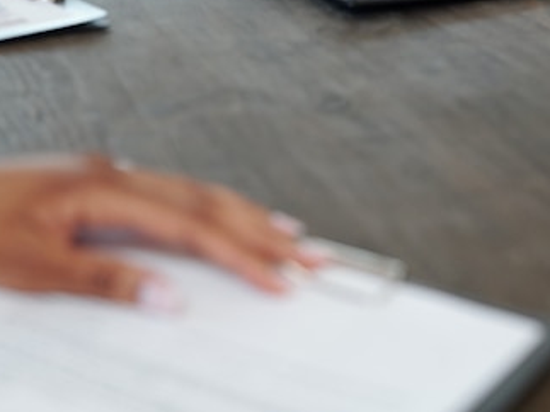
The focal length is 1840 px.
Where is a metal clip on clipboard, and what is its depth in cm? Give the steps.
Position in the image: (351, 271)
Opposite edges: (286, 273), (404, 278)
Size in the image = √((404 - 286)² + (278 - 273)²) = 118 px
Actual size ≈ 6.1 cm
Depth = focal length × actual size / size in the image = 1840 × 6.1 / 118 = 95.1 cm
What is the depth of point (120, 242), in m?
0.959
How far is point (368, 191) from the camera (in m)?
1.035
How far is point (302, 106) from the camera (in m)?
1.131
